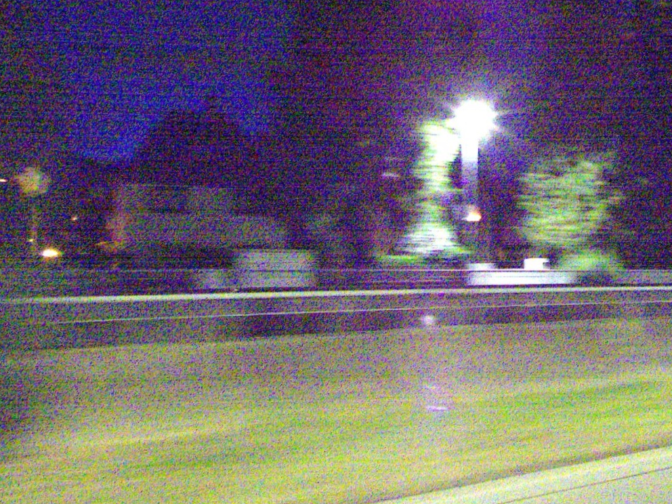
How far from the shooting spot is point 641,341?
678 centimetres

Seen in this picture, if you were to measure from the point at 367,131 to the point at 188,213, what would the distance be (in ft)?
56.2

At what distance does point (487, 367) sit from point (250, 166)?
32886 millimetres

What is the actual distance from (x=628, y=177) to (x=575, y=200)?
8.39 feet

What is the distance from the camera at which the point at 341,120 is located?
20093 millimetres

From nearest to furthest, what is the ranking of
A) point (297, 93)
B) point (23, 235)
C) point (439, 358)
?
point (439, 358) → point (23, 235) → point (297, 93)

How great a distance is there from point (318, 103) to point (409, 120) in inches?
111

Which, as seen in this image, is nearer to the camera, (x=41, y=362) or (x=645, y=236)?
(x=41, y=362)

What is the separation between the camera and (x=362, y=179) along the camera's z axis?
22.3m

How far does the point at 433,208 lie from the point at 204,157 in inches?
672

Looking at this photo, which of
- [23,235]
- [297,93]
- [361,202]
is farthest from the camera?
[361,202]

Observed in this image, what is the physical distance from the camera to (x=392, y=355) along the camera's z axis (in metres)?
5.74

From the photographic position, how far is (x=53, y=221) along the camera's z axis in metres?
13.1

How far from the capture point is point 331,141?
20915 millimetres

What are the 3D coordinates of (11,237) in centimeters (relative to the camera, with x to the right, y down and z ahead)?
(-536, -24, 1238)

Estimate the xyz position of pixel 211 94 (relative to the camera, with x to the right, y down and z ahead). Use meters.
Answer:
(-6.84, -8.58, 39.58)

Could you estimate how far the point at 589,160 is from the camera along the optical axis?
24842 mm

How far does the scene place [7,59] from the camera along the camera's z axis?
526 centimetres

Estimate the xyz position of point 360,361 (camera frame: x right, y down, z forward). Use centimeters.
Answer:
(22, 88, 564)

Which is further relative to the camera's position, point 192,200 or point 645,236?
point 192,200

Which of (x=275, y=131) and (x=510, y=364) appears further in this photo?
(x=275, y=131)

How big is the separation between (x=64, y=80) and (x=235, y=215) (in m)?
24.4

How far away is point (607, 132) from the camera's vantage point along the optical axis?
25065 mm
